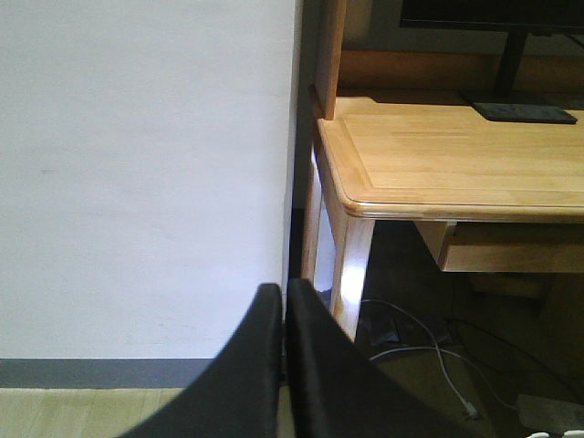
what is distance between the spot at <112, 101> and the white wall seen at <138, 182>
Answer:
16.0 cm
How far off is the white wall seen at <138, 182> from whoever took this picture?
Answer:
86.5 cm
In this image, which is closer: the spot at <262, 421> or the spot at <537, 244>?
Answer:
the spot at <262, 421>
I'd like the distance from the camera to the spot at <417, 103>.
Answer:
91.8 cm
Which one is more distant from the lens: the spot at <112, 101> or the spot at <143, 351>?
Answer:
the spot at <143, 351>
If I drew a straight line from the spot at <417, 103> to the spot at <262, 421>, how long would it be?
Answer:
92.8 cm
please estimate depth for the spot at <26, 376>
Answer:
109.7 cm
